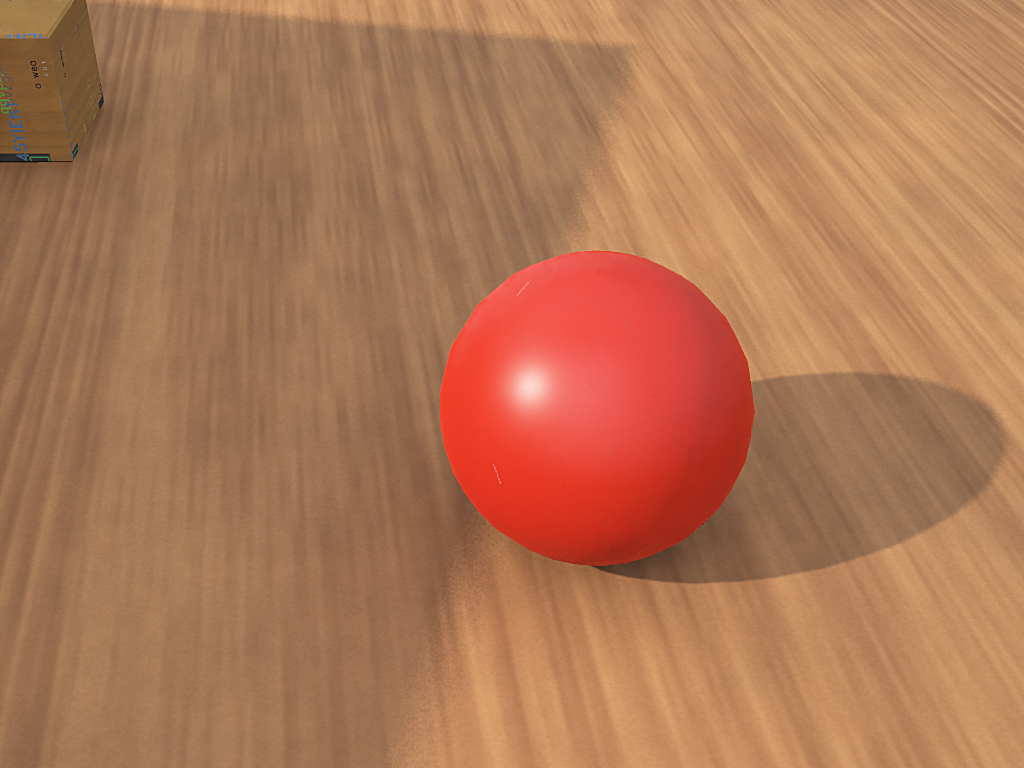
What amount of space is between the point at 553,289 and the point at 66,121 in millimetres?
213

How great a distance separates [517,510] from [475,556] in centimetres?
3.0

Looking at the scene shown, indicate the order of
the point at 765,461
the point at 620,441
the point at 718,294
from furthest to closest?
the point at 718,294 > the point at 765,461 > the point at 620,441

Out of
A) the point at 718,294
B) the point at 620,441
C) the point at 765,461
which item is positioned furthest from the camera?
the point at 718,294

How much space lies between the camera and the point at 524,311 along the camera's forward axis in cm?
21.6

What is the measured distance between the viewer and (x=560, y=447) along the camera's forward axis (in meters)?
0.208

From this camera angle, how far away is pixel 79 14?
1.263ft

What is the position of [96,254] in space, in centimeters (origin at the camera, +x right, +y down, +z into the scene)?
(-10.8, -3.4, 33.4)

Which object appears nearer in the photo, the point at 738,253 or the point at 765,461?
the point at 765,461

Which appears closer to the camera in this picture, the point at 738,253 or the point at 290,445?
the point at 290,445

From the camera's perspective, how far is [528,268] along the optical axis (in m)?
0.229

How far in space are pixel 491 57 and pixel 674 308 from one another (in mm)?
258

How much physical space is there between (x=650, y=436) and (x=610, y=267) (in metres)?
0.031

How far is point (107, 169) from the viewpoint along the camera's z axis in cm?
37.4

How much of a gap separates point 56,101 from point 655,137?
0.177 meters

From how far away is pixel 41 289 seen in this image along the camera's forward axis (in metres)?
0.319

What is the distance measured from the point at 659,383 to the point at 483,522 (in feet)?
0.193

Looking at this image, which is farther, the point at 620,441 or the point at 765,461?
the point at 765,461

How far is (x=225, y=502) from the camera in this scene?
10.04 inches

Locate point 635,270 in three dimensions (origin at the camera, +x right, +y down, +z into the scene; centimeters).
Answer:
(2.1, -1.9, 22.0)

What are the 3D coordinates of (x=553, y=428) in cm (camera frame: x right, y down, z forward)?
(0.7, 0.7, 20.8)

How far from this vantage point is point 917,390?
29.0 cm

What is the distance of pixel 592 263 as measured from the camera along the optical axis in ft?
0.727
